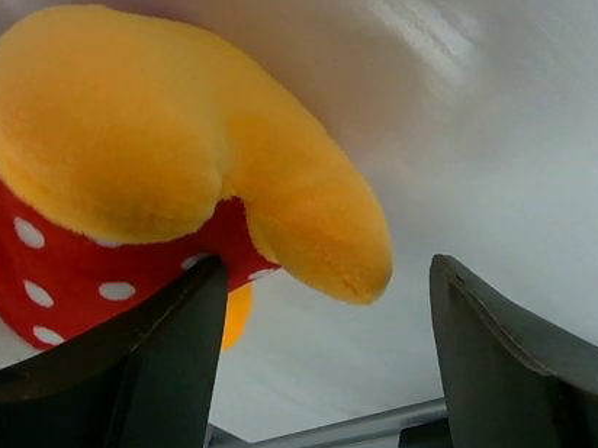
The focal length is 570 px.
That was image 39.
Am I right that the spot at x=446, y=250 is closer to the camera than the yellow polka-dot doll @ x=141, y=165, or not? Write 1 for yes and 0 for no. 0
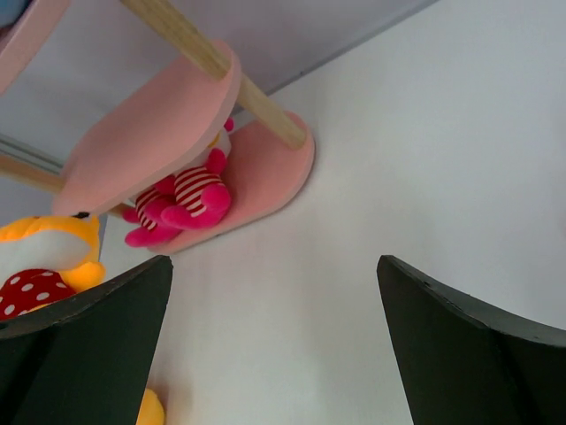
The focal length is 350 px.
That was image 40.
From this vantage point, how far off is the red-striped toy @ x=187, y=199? 53.2 cm
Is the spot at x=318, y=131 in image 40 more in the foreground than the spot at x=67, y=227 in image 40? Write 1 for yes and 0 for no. 0
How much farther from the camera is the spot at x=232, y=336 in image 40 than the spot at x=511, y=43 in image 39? 37.2 cm
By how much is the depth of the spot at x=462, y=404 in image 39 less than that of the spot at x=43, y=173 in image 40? 42.5 cm
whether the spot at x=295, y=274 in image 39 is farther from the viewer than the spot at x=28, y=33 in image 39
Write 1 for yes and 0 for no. 1
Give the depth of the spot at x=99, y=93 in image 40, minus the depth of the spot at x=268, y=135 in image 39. 54.5 cm
